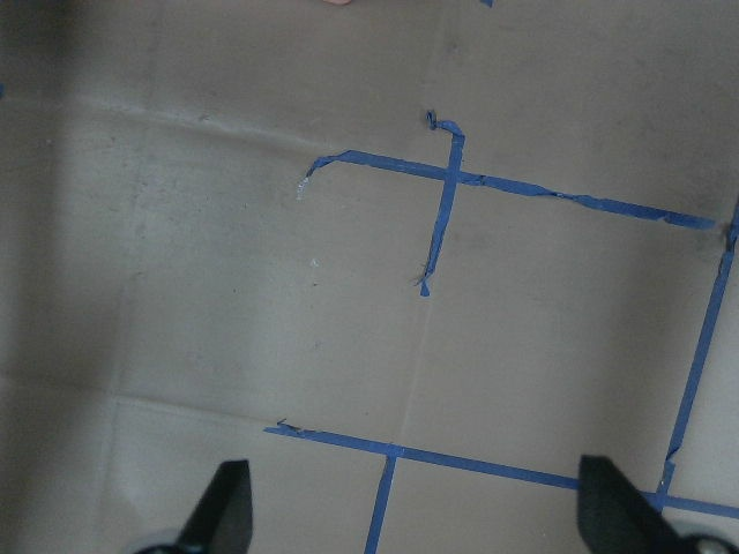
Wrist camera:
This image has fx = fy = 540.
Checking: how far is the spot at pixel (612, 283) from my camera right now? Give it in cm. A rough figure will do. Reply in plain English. It's about 45 centimeters away.
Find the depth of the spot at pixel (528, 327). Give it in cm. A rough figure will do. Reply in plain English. It's 45 centimeters away.
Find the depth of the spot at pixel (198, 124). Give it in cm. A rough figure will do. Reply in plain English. Depth: 43 centimeters.
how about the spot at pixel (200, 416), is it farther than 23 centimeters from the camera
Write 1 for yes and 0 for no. 1
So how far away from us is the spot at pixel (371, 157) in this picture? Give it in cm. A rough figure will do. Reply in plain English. It's roughly 44 centimeters from the lens.
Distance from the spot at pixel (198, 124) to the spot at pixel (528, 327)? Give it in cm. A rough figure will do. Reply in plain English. That's roughly 32 centimeters.
